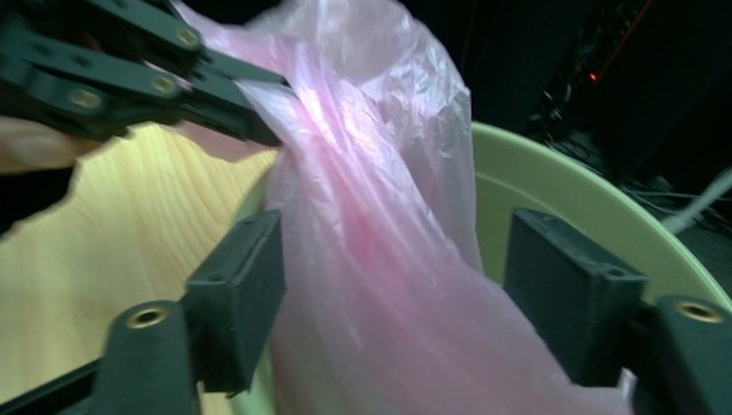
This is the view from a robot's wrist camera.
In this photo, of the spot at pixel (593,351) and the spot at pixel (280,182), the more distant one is the spot at pixel (280,182).
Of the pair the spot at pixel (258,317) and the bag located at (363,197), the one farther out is the bag located at (363,197).
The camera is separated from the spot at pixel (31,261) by 0.321 m.
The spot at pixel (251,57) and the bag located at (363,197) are 0.092 m apart.
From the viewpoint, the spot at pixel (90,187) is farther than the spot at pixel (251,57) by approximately 0.229 m.
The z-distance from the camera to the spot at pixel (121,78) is 0.117 m.
